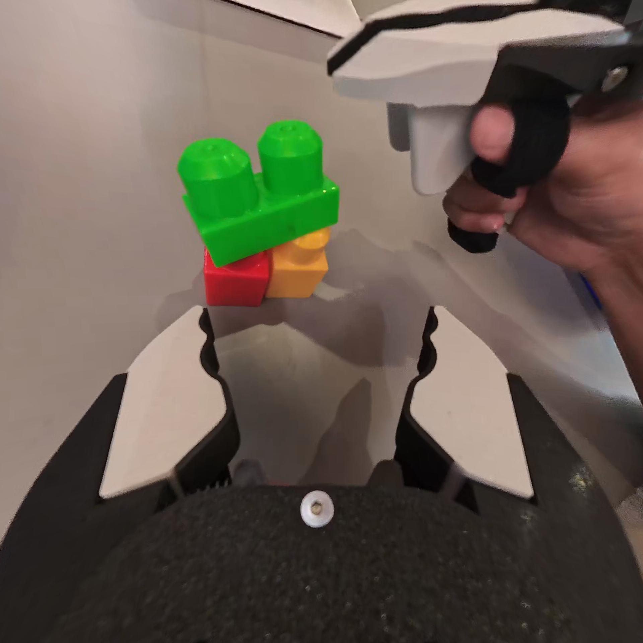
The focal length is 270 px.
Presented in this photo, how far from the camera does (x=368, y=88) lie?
0.334 ft

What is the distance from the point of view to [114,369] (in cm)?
13.5

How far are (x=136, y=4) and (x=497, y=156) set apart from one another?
1.085ft

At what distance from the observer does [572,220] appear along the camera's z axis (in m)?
0.146

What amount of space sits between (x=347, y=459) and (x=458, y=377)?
101 mm

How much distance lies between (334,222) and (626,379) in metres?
0.350

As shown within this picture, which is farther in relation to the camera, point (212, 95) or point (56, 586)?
point (212, 95)

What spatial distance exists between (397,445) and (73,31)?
0.345 meters

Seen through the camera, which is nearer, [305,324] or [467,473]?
[467,473]

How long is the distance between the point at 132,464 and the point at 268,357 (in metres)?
0.104

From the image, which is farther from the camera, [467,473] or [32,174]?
[32,174]

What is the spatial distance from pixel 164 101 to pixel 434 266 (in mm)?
251

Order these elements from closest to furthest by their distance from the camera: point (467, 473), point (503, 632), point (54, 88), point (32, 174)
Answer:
point (503, 632) → point (467, 473) → point (32, 174) → point (54, 88)

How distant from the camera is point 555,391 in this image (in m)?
0.233

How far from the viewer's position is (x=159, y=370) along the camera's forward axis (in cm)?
8.4

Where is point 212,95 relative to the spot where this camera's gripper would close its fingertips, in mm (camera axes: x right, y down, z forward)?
(-90, -178, 80)

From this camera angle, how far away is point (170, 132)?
19.7cm

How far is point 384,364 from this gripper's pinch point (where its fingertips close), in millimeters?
74

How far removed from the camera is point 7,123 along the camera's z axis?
16.0 centimetres

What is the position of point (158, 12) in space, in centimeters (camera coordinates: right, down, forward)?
(-14.3, -27.2, 23.7)

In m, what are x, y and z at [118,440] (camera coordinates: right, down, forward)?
(-0.049, 0.028, 0.064)

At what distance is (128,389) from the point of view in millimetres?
78

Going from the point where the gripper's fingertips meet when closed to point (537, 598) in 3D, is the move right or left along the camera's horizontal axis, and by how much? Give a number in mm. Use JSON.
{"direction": "right", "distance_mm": 33}

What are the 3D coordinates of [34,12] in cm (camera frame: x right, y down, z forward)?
(-20.6, -22.2, 19.4)

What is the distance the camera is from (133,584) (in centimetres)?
4.1

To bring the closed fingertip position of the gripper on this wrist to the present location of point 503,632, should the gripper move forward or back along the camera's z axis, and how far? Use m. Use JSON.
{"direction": "back", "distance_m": 0.106}

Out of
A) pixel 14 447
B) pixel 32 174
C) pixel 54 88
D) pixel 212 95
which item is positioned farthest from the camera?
pixel 212 95
